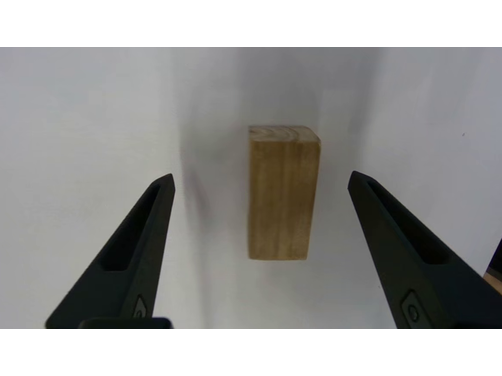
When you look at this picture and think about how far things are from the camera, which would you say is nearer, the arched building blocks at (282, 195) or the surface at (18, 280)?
arched building blocks at (282, 195)
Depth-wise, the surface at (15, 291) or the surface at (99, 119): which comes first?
surface at (99, 119)
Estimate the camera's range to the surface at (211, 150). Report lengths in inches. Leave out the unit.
5.5
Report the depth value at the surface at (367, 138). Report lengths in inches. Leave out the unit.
5.5
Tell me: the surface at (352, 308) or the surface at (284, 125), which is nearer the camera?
surface at (284, 125)
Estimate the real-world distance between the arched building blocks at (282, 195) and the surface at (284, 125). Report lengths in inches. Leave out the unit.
1.4
